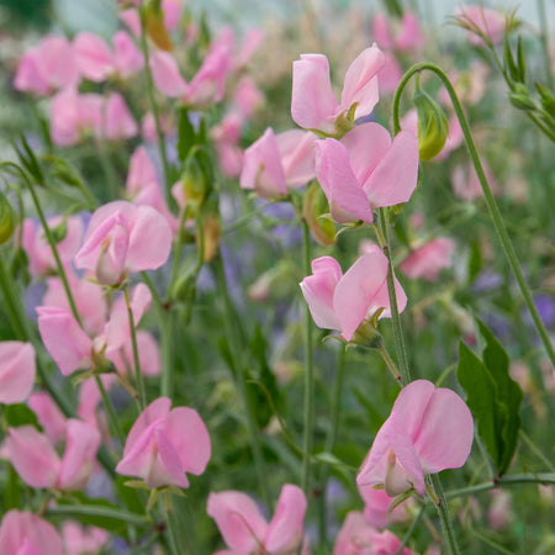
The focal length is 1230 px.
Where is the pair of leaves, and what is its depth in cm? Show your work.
Location: (491, 396)
Edges: (476, 321), (506, 470)
Size in the image = √((506 - 476)² + (470 - 321)²) = 152 px
Physical size ≈ 5.6 cm
Depth = focal length × physical size / size in the image = 1230 × 5.6 / 152 = 45.3 cm
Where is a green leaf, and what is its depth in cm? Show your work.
Location: (503, 391)
Edges: (482, 322), (506, 470)
Size in the image = √((506 - 482)² + (470 - 322)²) = 150 px
Physical size ≈ 5.6 cm
Depth = focal length × physical size / size in the image = 1230 × 5.6 / 150 = 45.9 cm
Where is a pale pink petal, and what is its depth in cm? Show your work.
Location: (359, 291)
Edges: (342, 334), (378, 248)
Size in the image = √((378 - 342)² + (334 - 248)²) = 93 px
Physical size ≈ 3.0 cm
Depth = focal length × physical size / size in the image = 1230 × 3.0 / 93 = 39.7 cm
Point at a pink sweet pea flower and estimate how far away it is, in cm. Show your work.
Location: (418, 439)
Edges: (373, 485), (459, 397)
Size in the image = √((459 - 373)² + (485 - 397)²) = 123 px
Physical size ≈ 3.9 cm
Depth = focal length × physical size / size in the image = 1230 × 3.9 / 123 = 39.0 cm
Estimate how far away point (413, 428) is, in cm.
39.7
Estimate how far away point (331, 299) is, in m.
0.402
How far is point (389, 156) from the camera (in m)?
0.393
